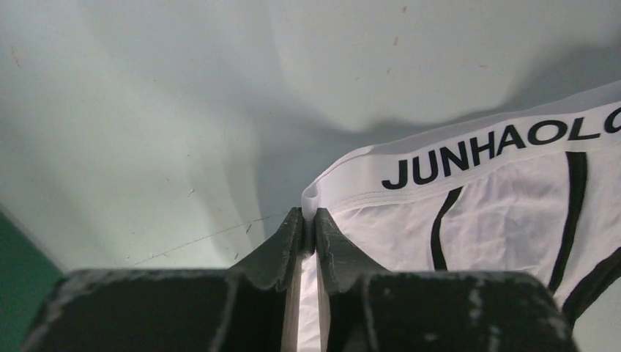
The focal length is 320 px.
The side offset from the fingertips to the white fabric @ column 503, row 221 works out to 13.4 centimeters to the right.
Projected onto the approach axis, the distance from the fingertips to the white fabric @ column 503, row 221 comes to 3.4 centimeters.
